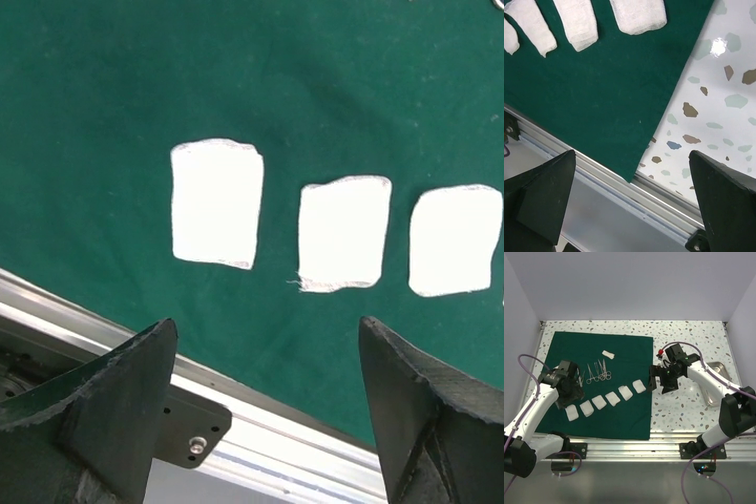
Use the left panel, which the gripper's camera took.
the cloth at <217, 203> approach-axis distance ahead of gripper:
0.093 meters
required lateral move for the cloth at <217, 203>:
left
